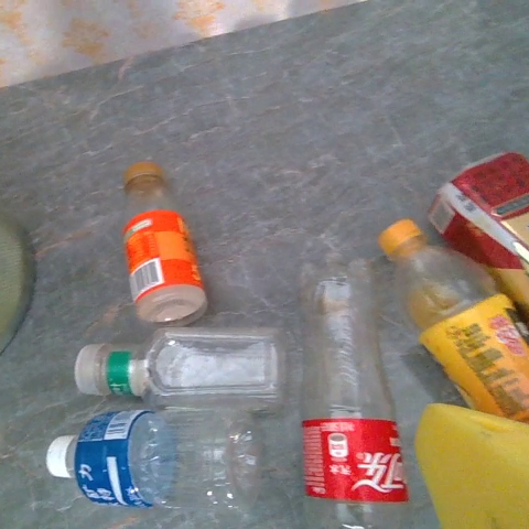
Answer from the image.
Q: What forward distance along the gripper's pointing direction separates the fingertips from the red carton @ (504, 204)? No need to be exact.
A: 21 cm along the approach axis.
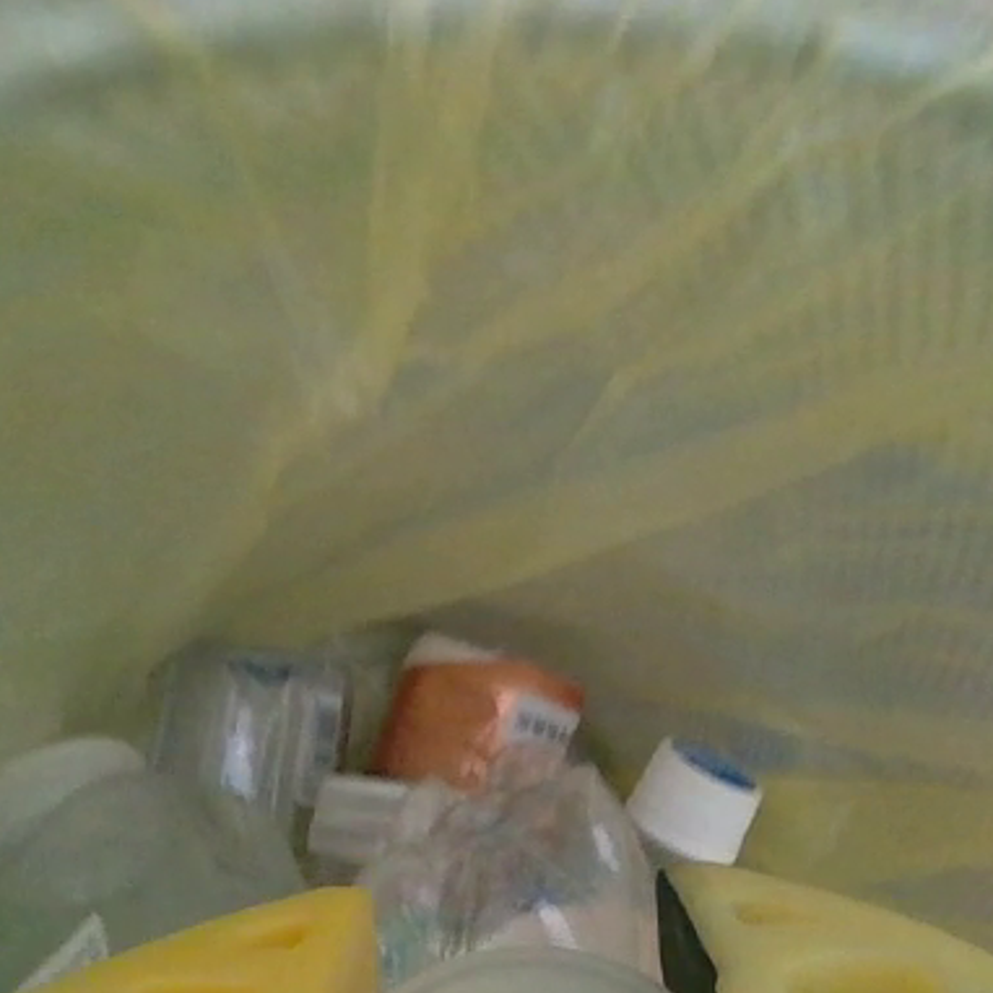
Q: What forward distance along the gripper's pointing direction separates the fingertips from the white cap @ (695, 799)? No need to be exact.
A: 14 cm along the approach axis.
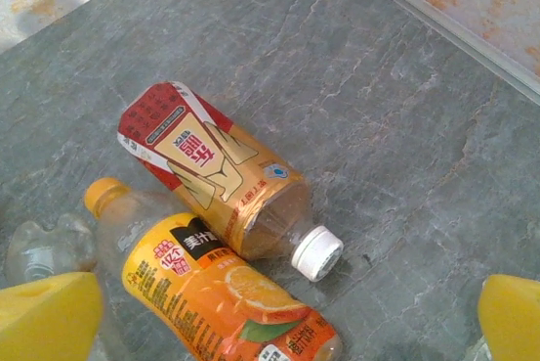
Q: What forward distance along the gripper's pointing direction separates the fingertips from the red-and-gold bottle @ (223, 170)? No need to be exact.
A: 14 cm along the approach axis.
